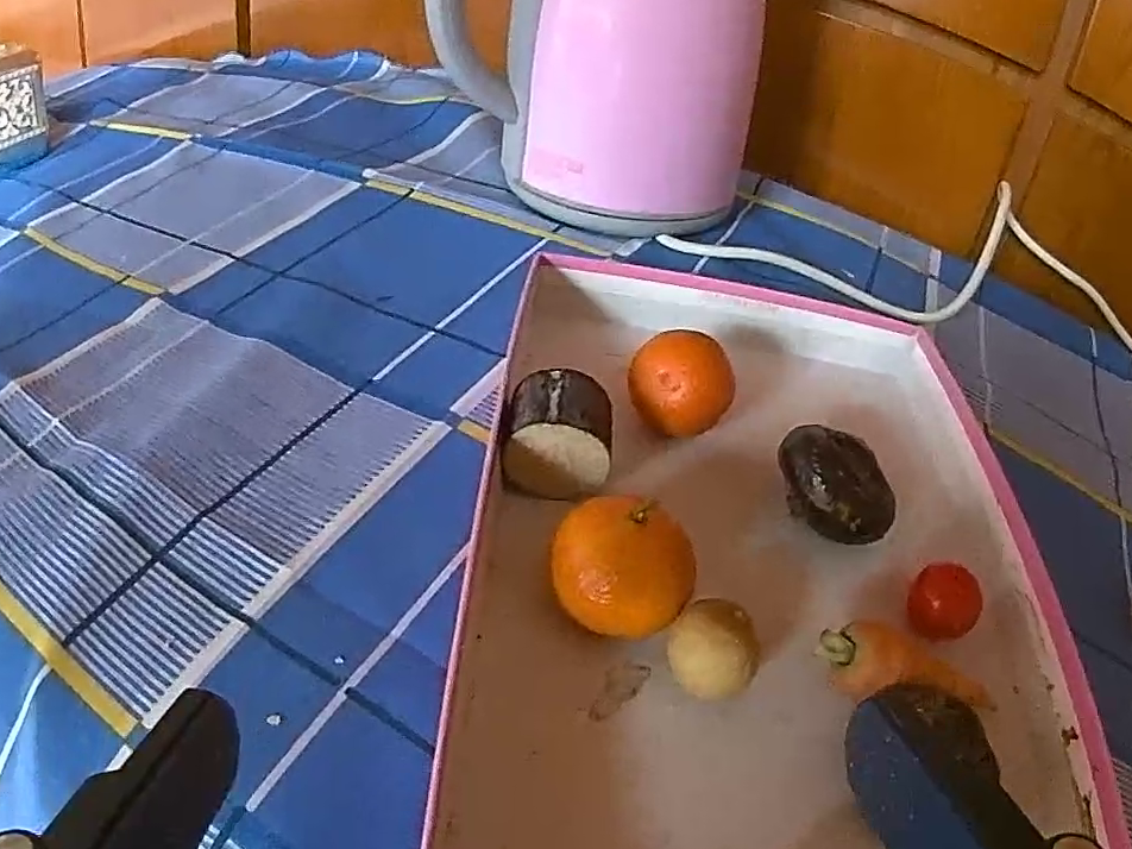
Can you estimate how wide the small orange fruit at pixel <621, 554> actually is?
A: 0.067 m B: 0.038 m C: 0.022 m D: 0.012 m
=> B
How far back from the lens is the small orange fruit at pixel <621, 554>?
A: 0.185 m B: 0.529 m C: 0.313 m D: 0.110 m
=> A
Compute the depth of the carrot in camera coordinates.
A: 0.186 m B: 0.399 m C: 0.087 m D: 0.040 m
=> A
